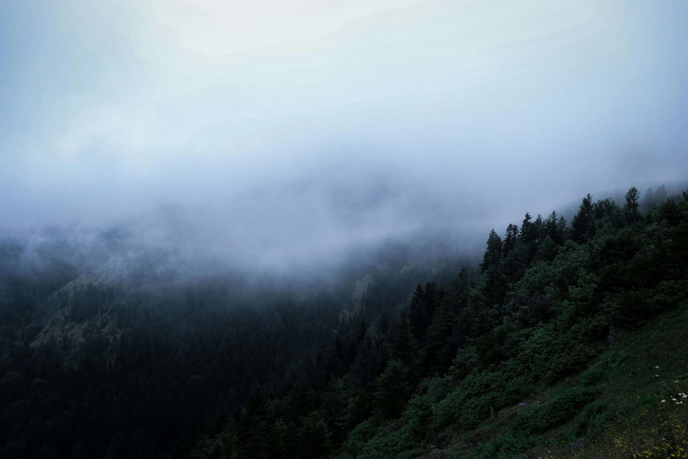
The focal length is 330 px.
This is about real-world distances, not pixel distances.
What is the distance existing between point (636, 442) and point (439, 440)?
18.3m

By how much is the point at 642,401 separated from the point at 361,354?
49.1 metres

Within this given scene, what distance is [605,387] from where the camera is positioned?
19.5m

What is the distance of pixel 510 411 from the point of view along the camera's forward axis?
2403 cm

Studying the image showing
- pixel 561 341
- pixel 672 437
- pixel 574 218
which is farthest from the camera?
pixel 574 218

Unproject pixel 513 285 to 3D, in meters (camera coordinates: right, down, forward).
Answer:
(23.74, 7.88, 46.91)

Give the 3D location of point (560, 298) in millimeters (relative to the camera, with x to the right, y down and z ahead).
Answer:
(22739, 7216, 35094)

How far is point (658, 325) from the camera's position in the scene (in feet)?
74.9

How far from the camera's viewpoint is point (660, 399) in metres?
14.7

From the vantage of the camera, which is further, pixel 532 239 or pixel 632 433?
pixel 532 239

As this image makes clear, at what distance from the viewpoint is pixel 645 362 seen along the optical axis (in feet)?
64.6

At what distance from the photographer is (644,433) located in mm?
12367

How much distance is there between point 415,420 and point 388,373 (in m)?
11.5

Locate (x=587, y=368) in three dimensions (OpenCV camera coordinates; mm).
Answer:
(16959, 9676, 23281)

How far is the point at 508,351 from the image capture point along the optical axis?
1236 inches

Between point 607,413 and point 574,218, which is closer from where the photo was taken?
point 607,413

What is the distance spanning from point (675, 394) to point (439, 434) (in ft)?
60.9

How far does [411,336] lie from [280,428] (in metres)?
24.4

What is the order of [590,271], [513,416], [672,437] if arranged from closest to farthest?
[672,437] → [513,416] → [590,271]

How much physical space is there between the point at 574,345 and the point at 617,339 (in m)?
2.88

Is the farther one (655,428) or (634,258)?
(634,258)

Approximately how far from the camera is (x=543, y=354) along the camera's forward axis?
91.4ft

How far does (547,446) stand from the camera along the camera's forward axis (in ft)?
56.6
